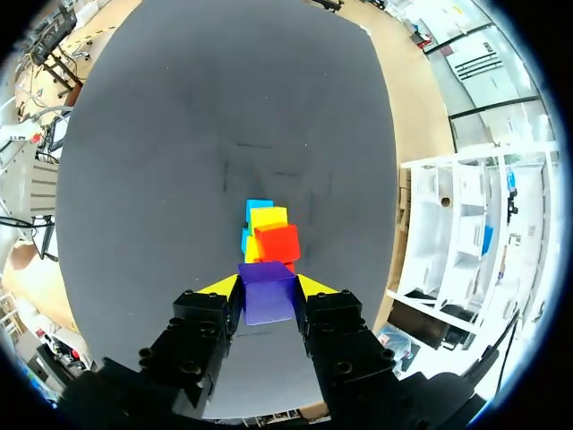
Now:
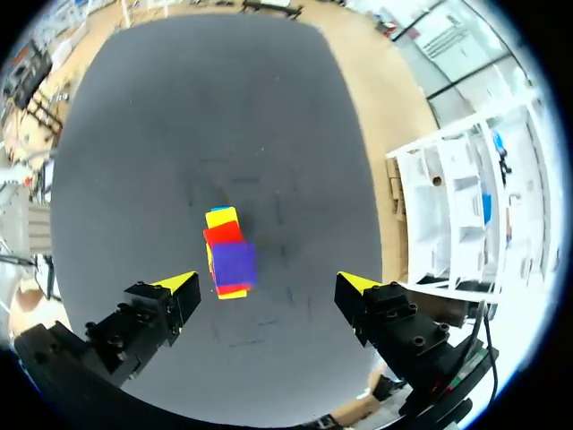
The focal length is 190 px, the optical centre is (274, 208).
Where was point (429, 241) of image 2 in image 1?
[425, 257]
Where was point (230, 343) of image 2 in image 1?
[238, 333]
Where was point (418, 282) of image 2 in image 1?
[406, 294]
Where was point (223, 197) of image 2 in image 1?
[259, 187]
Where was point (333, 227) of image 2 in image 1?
[356, 233]
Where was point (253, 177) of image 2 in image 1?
[292, 171]
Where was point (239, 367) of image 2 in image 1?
[241, 356]
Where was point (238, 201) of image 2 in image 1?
[274, 193]
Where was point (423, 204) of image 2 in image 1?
[427, 220]
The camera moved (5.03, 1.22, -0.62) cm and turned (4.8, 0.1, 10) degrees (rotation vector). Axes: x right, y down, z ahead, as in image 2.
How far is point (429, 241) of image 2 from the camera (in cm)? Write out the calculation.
Match in image 1: (425, 257)
Lens distortion: too large to triangulate
Depth ≈ 104.3 cm
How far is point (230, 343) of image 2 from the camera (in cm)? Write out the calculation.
Match in image 1: (238, 333)
Lens distortion: too large to triangulate
Depth ≈ 24.4 cm
